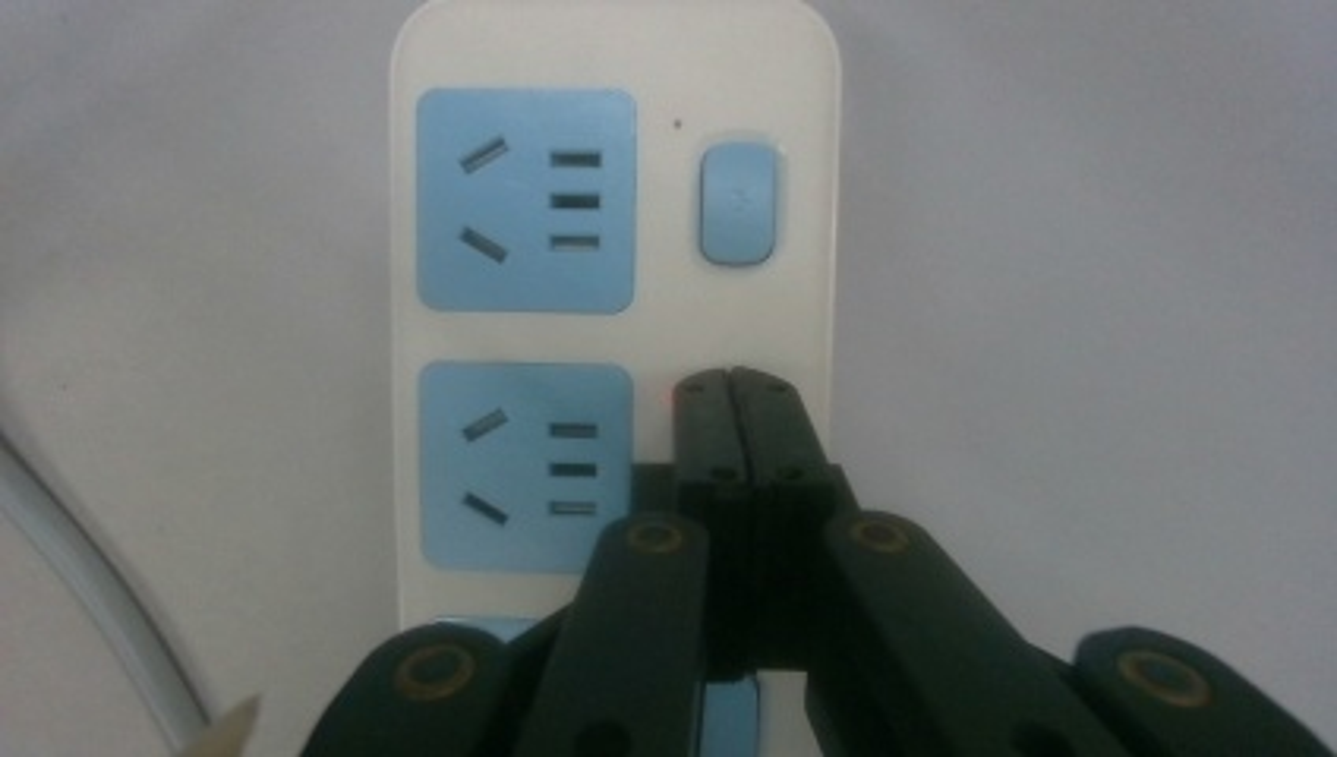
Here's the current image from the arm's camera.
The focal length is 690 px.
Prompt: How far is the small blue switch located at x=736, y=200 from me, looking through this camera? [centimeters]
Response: Approximately 10.4 cm

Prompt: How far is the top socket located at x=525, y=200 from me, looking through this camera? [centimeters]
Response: Approximately 10.6 cm

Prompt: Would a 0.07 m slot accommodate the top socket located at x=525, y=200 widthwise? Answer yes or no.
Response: Yes

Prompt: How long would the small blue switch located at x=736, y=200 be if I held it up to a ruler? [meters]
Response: Approximately 0.018 m

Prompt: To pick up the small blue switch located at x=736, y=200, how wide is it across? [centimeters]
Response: Approximately 1.1 cm

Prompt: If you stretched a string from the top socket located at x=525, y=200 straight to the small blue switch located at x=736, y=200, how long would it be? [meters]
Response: Approximately 0.032 m

